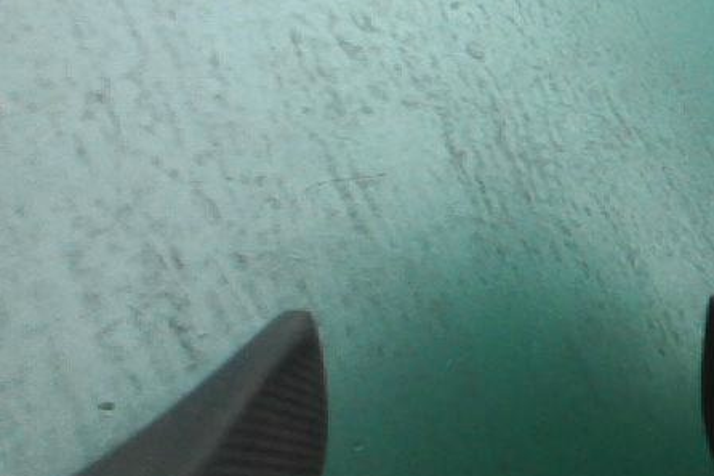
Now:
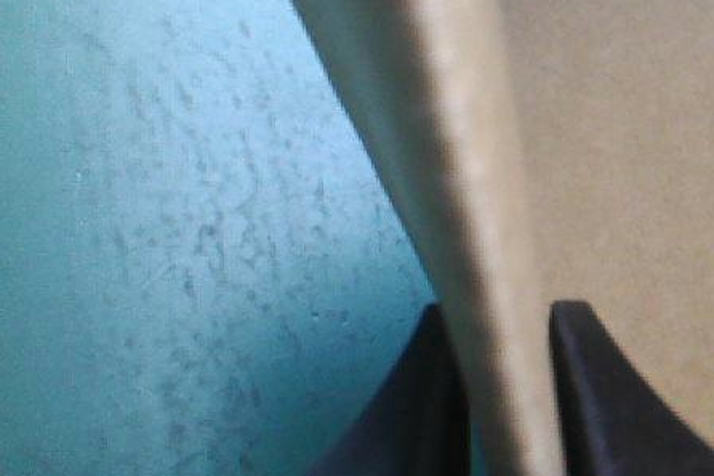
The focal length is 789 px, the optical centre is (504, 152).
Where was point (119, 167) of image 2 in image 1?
out of view
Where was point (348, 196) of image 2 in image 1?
[257, 65]
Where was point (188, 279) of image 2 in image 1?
[88, 143]
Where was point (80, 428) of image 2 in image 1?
out of view
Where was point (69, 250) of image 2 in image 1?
out of view
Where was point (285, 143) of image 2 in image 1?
[180, 9]
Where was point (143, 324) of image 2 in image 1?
[40, 189]
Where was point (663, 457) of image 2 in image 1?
on the gripper
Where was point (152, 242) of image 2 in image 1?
[39, 103]
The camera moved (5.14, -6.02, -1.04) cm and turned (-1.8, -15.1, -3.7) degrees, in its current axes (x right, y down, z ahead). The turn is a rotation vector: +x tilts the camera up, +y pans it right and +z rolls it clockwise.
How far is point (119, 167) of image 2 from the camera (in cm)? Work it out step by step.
Same point in image 1: out of view, so can't triangulate
Depth by eye ≈ 28.3 cm
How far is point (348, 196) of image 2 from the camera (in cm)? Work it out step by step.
Same point in image 1: (257, 65)
Lens distortion: small
With the camera's turn undone = (257, 65) rotated by (1.8, 15.1, 3.7) degrees = (478, 36)
Disparity in y = 36 − 196 = -160 px
Pixels from centre = 36 − 152 = -116 px
Depth = (focal length × move down − pixels from centre × move ahead) ÷ disparity = (789 × (-6.02) − (-116) × (-1.04)) ÷ (-160) = (-4749.78 − 120.64) ÷ (-160) = -4870.42 ÷ (-160) = 30.4 cm
